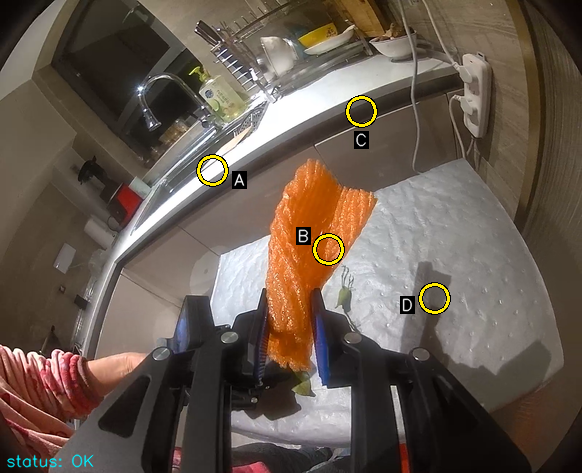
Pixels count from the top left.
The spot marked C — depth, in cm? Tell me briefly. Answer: The spot marked C sits 35 cm from the camera.
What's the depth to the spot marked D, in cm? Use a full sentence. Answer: The depth at the spot marked D is 23 cm.
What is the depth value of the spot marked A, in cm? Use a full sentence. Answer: The estimated depth of the spot marked A from the camera is 50 cm.
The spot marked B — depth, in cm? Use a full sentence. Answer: Relative to the camera, the spot marked B sits at a depth of 13 cm.
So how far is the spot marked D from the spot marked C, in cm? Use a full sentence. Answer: A string stretched from the spot marked D to the spot marked C would measure 33 cm.
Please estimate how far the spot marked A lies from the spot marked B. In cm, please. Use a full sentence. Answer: The actual distance between the spot marked A and the spot marked B is close to 46 cm.
